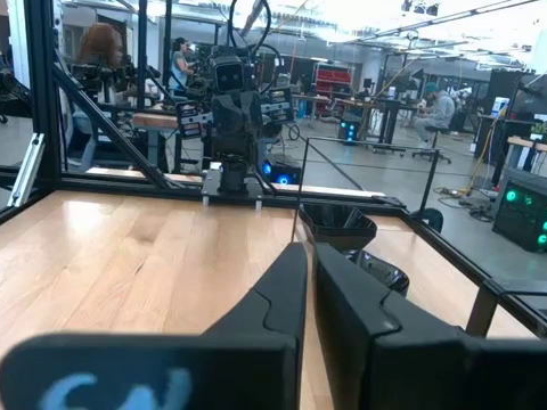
(1) Depth to the spot at (188, 247), please. Roughly is fine. Say it as you would aloud.
Solution: fifty-five centimetres
(2) How far apart are the spot at (385, 111) and the spot at (391, 306) in real space, point to point? Roughly is fine. Say it as you would aloud.
Solution: four hundred forty-five centimetres
(3) Please give distance of the spot at (78, 281) from the spot at (188, 247). Roughly is fine. Say it as you would aloud.
Solution: sixteen centimetres
